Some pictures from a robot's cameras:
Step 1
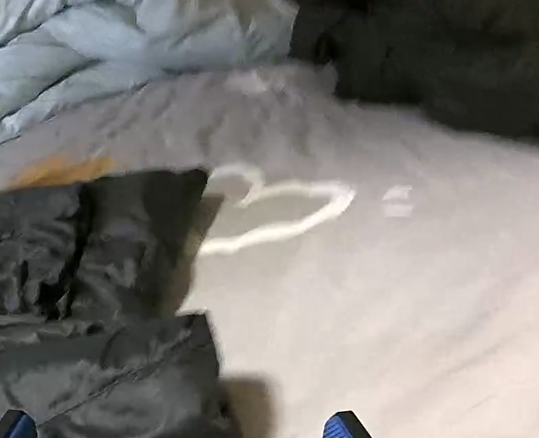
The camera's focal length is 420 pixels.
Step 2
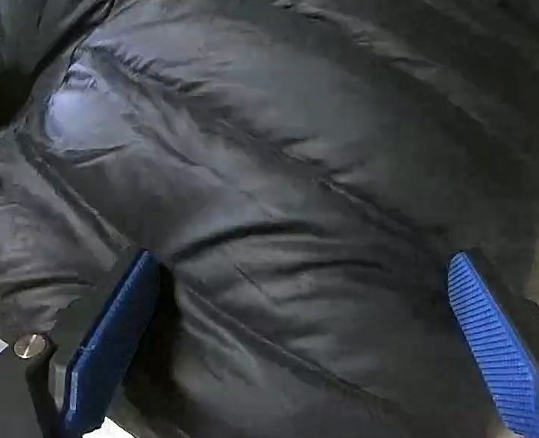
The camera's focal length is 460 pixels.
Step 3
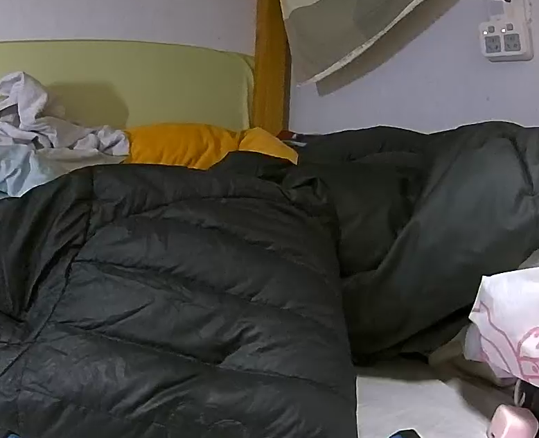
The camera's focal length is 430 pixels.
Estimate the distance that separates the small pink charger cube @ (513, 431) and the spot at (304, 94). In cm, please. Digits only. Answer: 107.8
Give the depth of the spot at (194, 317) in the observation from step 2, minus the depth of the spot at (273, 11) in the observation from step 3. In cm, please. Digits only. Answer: -110.1
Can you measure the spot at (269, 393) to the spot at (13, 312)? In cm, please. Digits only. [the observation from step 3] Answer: 16.7
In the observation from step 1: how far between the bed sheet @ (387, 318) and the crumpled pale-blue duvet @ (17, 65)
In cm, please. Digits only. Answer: 66.6
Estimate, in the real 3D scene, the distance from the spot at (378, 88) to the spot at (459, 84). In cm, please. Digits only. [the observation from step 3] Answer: 23.2
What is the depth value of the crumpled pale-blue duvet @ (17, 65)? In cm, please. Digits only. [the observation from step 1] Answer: 57.2
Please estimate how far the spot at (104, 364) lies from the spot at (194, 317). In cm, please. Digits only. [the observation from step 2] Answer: 3.7
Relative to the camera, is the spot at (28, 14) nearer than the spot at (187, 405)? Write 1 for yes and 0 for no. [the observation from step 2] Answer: 0
